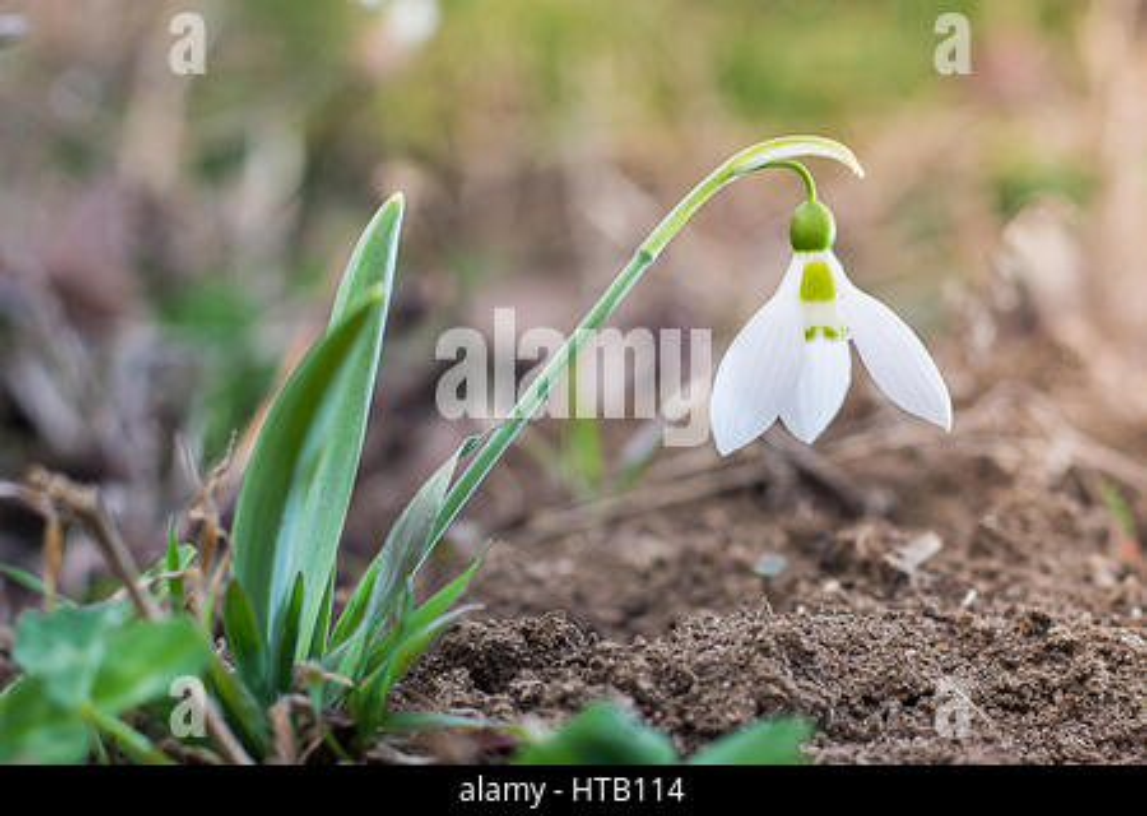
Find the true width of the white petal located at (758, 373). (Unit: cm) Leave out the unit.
1.1

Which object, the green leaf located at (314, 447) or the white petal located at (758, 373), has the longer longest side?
green leaf

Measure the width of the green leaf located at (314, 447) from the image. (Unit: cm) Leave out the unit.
1.3

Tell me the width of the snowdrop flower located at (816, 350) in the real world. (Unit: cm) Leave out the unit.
3.1

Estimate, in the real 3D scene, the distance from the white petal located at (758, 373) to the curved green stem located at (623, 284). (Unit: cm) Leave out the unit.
2.5

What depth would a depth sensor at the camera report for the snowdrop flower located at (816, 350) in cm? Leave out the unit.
27.5

